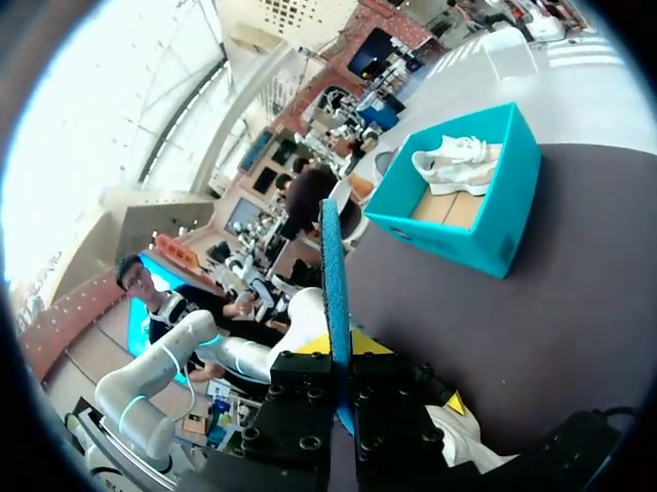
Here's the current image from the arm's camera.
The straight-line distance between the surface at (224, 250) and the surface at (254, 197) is 4.5 metres.
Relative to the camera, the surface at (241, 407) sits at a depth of 1.5 metres.
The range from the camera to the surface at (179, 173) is 5.7 metres.
